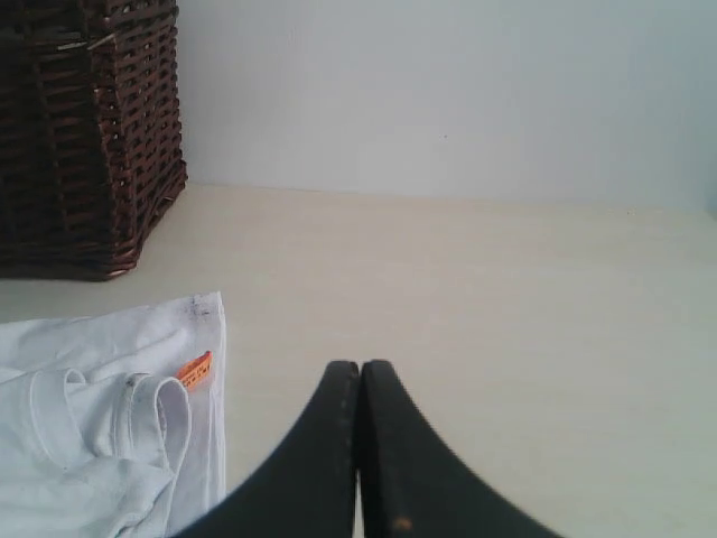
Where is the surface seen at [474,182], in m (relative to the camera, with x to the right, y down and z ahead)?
(0.144, -0.079, 0.679)

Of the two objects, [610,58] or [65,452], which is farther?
[610,58]

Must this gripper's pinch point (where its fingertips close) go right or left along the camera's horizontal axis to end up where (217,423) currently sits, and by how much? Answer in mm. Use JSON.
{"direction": "left", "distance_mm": 90}

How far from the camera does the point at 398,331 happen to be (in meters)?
0.453

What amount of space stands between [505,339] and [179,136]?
1.396ft

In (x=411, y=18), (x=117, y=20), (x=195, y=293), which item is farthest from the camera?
(x=411, y=18)

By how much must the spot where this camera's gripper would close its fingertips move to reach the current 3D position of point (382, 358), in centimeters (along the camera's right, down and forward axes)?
(2.0, 5.4, 30.3)

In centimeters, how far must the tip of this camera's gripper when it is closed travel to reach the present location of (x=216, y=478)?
24.6

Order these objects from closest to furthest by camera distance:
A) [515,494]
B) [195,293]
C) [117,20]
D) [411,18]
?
1. [515,494]
2. [117,20]
3. [195,293]
4. [411,18]

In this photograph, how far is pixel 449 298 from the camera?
0.496m

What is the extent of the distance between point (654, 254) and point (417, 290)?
0.879 ft

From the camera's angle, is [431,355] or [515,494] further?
[431,355]

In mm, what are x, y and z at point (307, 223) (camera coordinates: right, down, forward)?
(-55, -26, 615)

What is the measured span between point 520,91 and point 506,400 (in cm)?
37.1

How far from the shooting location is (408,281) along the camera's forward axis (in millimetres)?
520

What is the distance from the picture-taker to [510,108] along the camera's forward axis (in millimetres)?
628

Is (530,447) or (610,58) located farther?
(610,58)

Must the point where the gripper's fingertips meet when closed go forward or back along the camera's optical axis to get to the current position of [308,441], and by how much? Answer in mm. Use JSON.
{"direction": "back", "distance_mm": 37}

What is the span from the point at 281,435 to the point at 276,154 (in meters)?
0.398

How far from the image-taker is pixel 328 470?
75 millimetres

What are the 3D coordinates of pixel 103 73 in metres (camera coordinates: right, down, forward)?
(-0.189, -0.129, 0.415)

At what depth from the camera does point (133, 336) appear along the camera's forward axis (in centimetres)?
43.2

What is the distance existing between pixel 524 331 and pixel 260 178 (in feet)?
1.251

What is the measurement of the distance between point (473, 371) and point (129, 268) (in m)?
0.317

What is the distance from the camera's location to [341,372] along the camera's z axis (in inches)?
4.28

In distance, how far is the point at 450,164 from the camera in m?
0.668

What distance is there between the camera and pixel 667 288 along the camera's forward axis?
1.719ft
